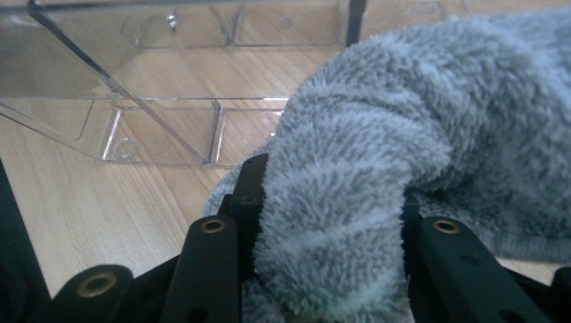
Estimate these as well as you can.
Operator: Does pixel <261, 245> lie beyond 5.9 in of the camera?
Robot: no
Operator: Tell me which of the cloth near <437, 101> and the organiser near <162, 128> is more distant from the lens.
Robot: the organiser
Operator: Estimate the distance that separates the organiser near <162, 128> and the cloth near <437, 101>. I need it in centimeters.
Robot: 17.9 cm
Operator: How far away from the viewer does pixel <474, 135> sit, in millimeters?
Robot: 74 mm
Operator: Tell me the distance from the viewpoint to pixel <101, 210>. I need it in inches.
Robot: 7.3 in
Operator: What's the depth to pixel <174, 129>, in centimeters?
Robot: 20.1 cm
